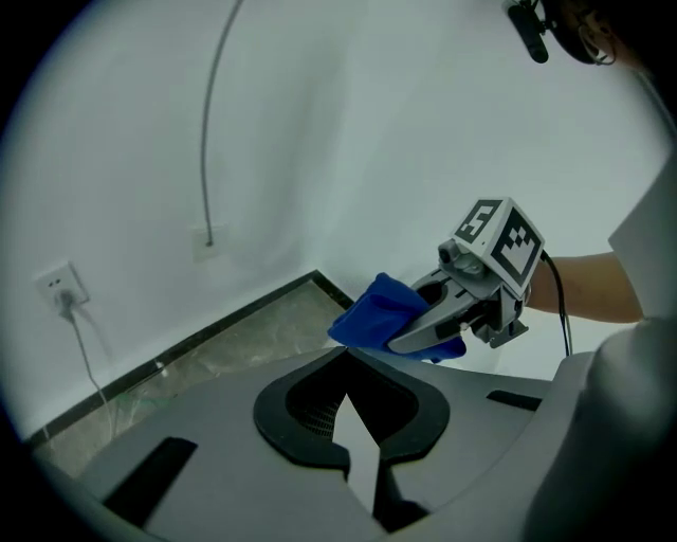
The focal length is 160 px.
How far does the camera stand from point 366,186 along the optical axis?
690 millimetres

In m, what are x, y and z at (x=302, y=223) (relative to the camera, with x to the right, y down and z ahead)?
(-0.156, -0.185, 0.609)

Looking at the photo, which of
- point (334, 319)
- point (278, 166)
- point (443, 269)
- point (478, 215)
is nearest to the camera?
point (478, 215)

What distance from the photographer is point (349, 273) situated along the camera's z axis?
867 millimetres

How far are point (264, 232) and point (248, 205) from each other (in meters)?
0.122

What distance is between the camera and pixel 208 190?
0.818 ft

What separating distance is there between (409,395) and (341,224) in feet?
2.650

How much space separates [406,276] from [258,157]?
0.721 meters

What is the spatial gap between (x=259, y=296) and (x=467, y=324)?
714mm

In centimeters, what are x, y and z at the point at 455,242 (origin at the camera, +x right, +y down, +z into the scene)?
(13.7, -3.3, 16.6)

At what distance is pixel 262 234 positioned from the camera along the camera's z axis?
0.468m

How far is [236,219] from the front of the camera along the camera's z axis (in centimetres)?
35.4

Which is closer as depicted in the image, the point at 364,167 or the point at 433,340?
the point at 433,340

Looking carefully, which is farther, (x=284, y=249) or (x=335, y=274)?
(x=335, y=274)

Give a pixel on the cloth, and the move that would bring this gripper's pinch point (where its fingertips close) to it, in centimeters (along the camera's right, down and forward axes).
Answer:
[376, 312], offset (3.0, -0.7, 6.0)

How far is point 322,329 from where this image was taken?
0.779 metres

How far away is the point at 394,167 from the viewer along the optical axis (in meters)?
0.608

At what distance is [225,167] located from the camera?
25.0 centimetres
